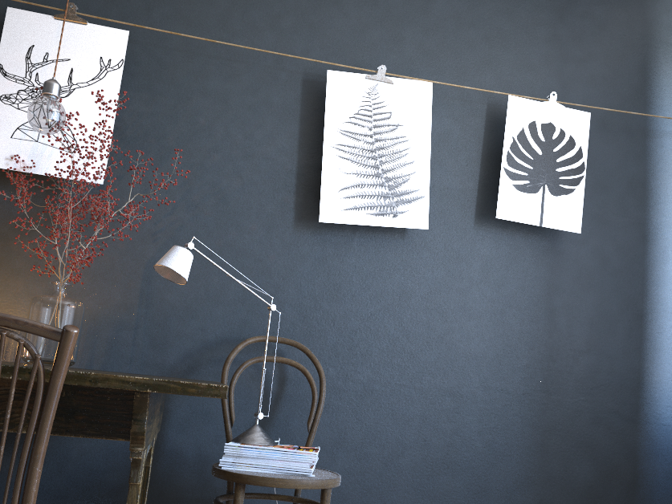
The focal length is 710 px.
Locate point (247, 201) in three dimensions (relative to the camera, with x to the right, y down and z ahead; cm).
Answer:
(-36, -21, 296)

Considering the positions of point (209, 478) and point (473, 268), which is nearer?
point (209, 478)

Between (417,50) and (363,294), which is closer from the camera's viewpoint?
(363,294)

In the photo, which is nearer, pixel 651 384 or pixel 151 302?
pixel 151 302

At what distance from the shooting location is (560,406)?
10.0 feet

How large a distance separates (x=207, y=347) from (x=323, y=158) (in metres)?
0.90

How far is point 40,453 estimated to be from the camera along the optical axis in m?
1.35

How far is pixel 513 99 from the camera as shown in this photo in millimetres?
3146

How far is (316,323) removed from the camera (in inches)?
115

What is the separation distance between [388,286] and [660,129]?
1577 mm

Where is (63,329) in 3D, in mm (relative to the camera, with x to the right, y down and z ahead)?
(-497, 142, 1317)

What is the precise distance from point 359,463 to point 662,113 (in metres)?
2.20

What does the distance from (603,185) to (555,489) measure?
139cm

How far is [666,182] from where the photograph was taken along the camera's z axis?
3349 mm

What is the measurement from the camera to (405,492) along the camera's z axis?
9.44 ft

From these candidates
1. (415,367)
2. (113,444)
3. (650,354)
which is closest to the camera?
(113,444)

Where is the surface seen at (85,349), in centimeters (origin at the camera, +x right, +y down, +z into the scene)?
(-96, 37, 275)

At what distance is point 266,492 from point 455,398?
0.86 metres

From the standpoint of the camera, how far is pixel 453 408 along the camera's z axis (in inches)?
117

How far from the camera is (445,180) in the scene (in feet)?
10.3

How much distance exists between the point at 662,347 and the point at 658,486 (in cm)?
62

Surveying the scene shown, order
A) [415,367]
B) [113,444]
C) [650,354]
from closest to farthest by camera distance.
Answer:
[113,444] < [415,367] < [650,354]

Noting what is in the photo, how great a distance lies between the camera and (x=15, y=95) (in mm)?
2768
